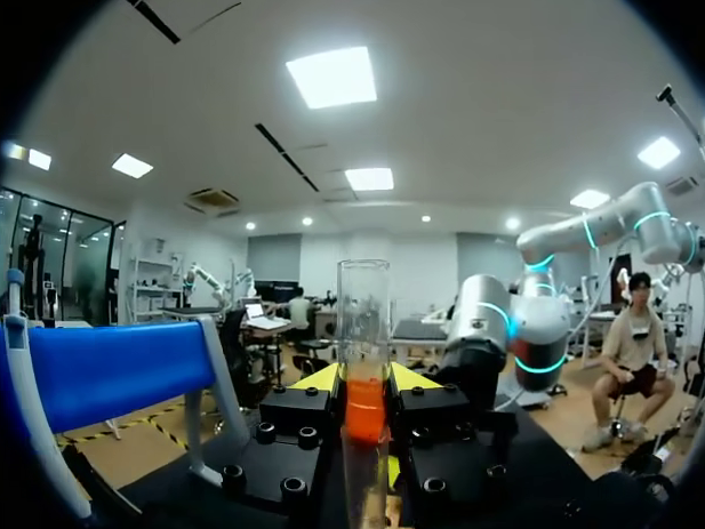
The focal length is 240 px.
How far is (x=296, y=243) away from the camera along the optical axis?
5.753 metres

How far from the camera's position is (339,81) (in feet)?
4.688

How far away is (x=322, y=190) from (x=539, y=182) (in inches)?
128.09

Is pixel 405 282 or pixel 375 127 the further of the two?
pixel 405 282

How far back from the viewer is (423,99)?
1.628 m

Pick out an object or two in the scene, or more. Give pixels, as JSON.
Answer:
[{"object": "test tube", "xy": [362, 320]}]

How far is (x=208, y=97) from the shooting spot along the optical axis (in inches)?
56.24

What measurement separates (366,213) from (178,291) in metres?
3.962

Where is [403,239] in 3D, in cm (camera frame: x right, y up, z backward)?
(113.9, 56.2, -529.8)

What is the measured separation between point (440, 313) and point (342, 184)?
2.231 m

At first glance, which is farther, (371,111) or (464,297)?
(371,111)

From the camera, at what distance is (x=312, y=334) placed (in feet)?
14.337

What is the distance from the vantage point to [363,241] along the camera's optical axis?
212.54 inches

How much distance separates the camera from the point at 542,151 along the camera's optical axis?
1874 millimetres

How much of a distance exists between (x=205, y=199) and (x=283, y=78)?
3004mm

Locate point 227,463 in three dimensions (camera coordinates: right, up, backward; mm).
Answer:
(-221, -336, -268)

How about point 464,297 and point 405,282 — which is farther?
point 405,282

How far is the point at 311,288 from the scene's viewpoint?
5.541 meters
